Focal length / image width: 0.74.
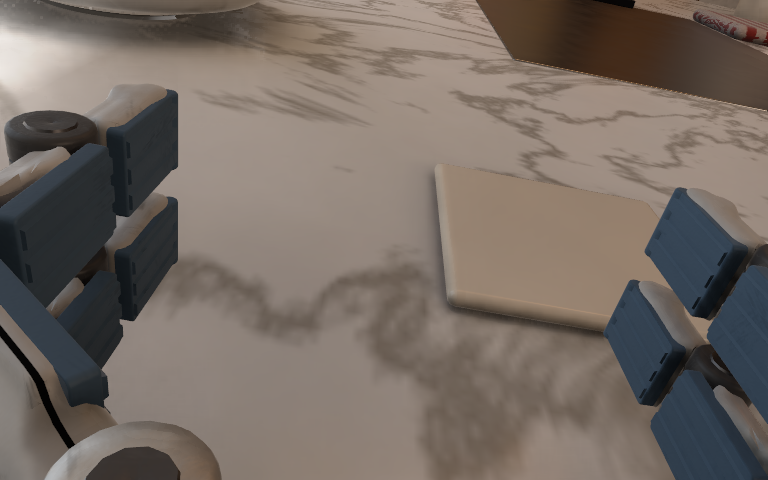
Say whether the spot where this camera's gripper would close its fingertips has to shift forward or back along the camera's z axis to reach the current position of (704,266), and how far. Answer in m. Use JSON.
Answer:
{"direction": "back", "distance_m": 0.024}

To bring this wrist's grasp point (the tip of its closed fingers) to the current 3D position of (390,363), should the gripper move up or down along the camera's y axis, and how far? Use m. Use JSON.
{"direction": "down", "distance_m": 0.046}

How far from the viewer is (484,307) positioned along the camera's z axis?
0.746 feet

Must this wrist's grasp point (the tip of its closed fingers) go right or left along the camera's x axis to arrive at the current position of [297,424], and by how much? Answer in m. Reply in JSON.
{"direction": "left", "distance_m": 0.033}

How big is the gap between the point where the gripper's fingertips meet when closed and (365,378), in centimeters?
6.5

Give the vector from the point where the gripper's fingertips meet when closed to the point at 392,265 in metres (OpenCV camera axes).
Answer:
(-0.004, 0.015, 0.099)

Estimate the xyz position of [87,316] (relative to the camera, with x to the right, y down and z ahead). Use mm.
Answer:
(-56, 14, 108)

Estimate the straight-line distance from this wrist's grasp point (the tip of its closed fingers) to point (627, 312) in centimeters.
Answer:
6.2

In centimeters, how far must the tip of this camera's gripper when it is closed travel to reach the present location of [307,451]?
7.0

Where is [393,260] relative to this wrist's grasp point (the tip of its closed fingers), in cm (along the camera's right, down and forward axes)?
(-0.3, 1.3, 10.3)

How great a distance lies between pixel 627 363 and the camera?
0.15 m

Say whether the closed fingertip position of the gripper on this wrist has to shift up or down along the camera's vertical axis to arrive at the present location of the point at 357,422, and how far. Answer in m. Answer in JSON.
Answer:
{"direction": "down", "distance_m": 0.059}

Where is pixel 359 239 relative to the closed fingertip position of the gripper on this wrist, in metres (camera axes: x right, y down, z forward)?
(-0.019, 0.004, 0.112)

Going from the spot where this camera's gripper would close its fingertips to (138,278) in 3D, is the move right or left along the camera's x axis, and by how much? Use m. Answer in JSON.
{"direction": "left", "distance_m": 0.063}

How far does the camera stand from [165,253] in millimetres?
144

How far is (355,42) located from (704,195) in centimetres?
49.0

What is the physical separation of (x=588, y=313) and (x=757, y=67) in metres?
0.92

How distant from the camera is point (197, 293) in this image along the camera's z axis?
0.21m

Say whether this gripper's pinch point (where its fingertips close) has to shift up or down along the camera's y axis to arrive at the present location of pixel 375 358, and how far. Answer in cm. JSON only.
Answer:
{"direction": "down", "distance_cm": 4.5}

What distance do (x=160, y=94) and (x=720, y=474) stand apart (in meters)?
0.14
